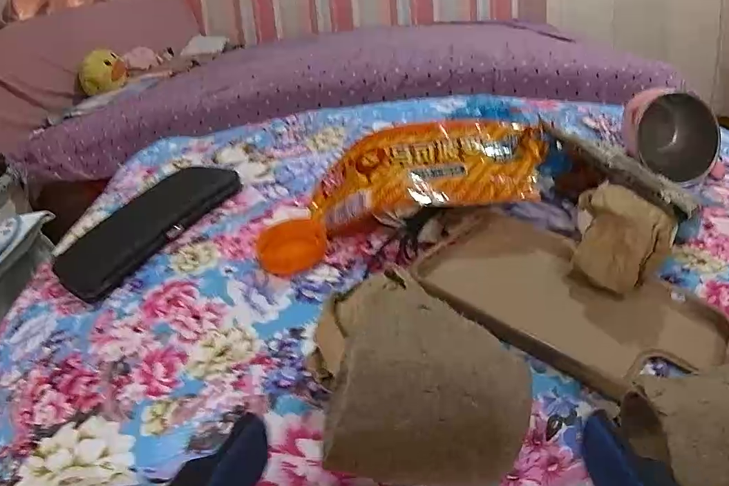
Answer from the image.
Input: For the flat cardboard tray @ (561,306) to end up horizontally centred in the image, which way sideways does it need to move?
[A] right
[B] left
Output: B
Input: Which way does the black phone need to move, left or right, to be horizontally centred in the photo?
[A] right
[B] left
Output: A
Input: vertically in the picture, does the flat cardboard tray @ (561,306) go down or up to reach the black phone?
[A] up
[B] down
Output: A
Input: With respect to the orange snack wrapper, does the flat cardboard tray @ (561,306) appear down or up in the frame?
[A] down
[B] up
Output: A
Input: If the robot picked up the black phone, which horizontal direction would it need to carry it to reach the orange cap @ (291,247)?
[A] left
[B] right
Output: B
